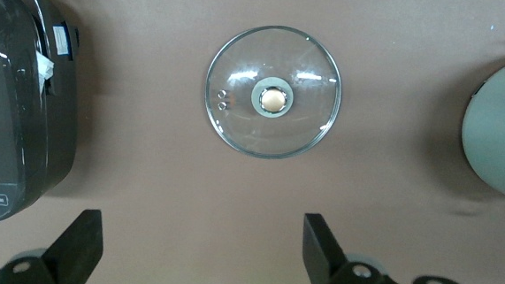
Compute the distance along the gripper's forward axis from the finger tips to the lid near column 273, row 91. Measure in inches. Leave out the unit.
15.8

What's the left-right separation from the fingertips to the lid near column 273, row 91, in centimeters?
right 8.9

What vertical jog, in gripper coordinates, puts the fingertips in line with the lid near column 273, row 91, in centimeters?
up 4.4

